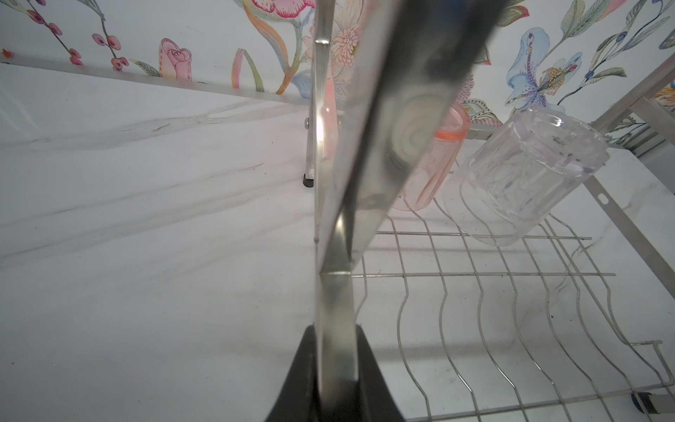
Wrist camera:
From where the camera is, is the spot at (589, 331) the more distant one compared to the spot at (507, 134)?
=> yes
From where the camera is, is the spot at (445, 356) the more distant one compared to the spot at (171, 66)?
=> no
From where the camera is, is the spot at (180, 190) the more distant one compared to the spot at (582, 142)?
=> yes
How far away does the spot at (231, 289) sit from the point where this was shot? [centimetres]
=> Roughly 21.3 centimetres.
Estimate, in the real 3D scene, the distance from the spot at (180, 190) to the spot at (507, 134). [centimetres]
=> Straight line: 31.2 centimetres.
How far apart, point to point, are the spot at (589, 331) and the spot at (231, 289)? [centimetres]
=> 36.9 centimetres or so.
